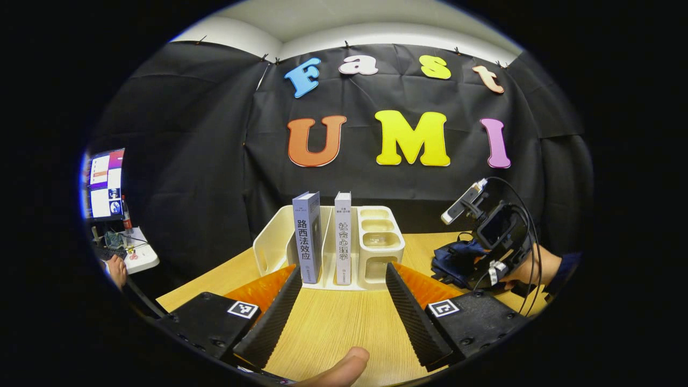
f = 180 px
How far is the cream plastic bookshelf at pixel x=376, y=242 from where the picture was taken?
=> That's 40 centimeters.
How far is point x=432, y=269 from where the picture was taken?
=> That's 40 centimeters.
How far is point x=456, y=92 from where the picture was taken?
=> That's 58 centimeters.
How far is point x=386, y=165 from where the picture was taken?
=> That's 74 centimeters.
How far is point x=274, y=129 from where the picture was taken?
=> That's 81 centimeters.
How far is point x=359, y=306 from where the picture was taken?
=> That's 29 centimeters.
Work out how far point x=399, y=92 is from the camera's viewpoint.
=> Looks like 68 centimeters.
